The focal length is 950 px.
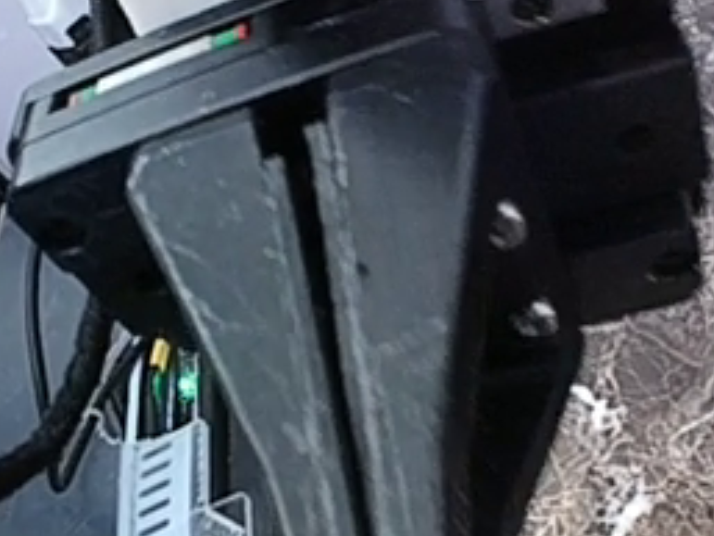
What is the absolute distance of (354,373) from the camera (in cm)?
10.2

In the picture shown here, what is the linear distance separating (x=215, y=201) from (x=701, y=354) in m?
0.249

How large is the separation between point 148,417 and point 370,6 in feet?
1.174

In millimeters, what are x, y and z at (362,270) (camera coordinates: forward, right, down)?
(105, 1, 0)

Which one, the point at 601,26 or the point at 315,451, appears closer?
the point at 315,451

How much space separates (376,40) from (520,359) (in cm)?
5.2

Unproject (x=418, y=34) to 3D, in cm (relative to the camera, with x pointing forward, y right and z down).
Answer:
(11.4, 0.8, -2.8)

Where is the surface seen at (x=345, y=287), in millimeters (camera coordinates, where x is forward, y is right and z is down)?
(105, -1, 2)

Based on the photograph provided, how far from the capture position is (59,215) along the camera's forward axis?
132mm

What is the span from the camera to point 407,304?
10.3 cm

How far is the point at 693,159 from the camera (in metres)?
0.139

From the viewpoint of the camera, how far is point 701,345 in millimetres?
320

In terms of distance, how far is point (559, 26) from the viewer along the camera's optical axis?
0.425 feet

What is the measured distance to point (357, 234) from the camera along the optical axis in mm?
106

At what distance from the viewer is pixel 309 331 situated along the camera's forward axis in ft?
0.345

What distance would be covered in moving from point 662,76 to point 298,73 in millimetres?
51

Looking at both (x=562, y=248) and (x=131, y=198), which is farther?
(x=562, y=248)

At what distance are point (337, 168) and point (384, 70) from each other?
0.014 meters

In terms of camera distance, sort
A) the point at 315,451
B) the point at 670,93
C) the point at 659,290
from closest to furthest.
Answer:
the point at 315,451, the point at 670,93, the point at 659,290

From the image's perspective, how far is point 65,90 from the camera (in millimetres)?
140

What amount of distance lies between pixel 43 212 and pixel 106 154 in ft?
0.051

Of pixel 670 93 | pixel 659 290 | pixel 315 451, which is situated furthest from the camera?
pixel 659 290

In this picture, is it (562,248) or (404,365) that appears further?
(562,248)
